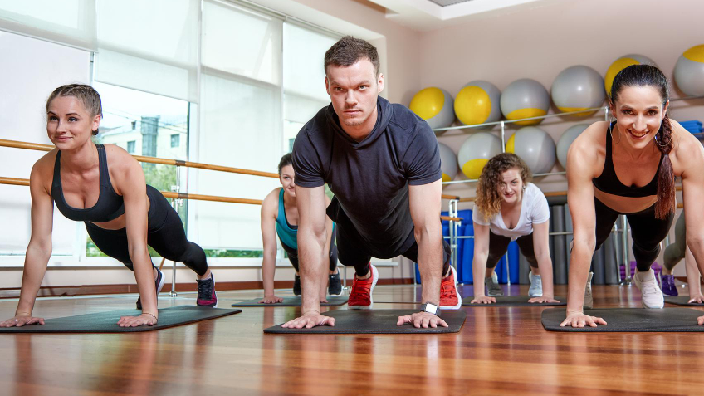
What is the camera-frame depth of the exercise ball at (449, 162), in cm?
693.4
